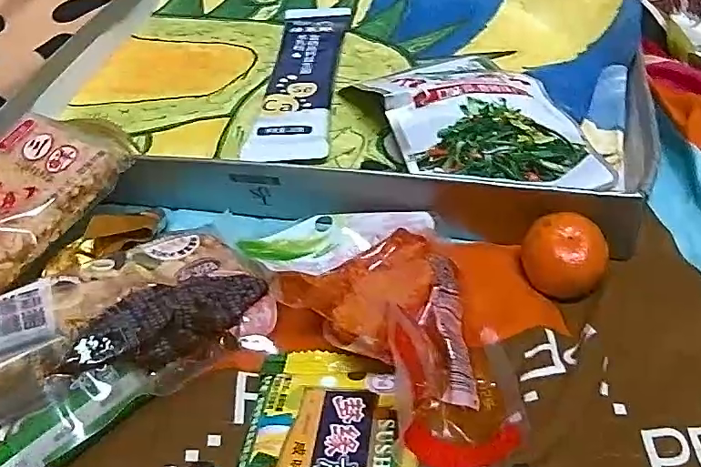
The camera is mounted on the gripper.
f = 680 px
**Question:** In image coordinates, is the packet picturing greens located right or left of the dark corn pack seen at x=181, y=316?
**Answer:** Right

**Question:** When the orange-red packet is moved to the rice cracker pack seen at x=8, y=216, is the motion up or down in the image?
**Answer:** Up

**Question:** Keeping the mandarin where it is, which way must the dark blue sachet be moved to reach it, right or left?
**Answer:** Right

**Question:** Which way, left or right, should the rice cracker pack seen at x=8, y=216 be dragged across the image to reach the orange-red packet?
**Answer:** Right

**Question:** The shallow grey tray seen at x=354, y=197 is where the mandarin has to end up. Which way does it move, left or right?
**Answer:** Left

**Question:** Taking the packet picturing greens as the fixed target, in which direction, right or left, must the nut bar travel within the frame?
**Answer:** Right

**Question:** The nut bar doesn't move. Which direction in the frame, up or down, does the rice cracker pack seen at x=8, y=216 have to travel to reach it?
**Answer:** Down

